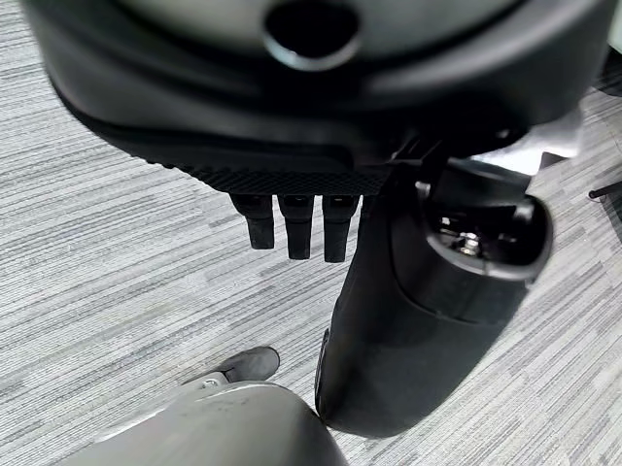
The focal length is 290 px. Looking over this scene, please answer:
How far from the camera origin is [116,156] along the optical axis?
53.3cm

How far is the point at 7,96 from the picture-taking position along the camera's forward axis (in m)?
0.50

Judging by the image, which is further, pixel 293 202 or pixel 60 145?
pixel 60 145

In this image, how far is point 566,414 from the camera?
0.77 meters

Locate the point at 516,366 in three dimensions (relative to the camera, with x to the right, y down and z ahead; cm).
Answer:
(46.6, 29.9, 72.2)

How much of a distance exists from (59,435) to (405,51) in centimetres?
68.5

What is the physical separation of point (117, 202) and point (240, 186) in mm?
560

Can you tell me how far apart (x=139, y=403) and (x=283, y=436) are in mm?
512

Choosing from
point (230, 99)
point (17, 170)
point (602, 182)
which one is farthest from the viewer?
point (602, 182)

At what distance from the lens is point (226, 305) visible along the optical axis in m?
0.55

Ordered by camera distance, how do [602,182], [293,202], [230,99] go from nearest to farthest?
1. [230,99]
2. [293,202]
3. [602,182]

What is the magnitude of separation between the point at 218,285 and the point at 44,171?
34.7cm

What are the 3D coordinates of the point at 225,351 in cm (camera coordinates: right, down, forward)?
(-18.1, 19.6, 53.8)

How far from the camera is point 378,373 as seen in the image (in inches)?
2.94

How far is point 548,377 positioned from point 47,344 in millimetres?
1073

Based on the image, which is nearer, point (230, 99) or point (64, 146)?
point (230, 99)

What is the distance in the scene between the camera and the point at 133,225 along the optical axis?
1.726 ft

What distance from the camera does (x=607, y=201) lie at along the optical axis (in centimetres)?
95.8

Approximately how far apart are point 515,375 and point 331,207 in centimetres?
81.0

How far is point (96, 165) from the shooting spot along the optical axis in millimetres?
522

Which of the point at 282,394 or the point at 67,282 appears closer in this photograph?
the point at 282,394

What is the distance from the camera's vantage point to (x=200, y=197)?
0.56 meters

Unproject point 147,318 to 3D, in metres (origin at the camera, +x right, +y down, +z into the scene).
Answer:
(-0.306, 0.129, 0.508)
